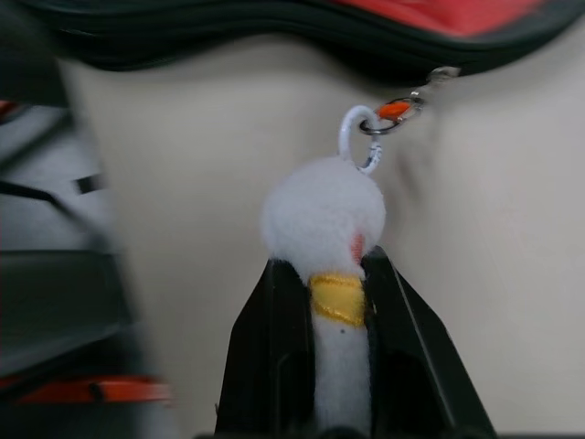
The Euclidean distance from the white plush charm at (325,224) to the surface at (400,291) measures 1.9 centimeters.
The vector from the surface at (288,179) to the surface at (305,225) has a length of 1.5 centimeters.
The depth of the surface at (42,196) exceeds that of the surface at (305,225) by 80.8 centimeters.
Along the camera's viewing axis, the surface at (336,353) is 6.2 centimeters out.
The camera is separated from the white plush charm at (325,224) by 7.3 centimeters.
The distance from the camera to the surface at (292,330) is 6.2 centimeters.
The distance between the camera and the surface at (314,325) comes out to 6.4 centimeters.
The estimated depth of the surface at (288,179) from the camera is 8.4 centimeters.
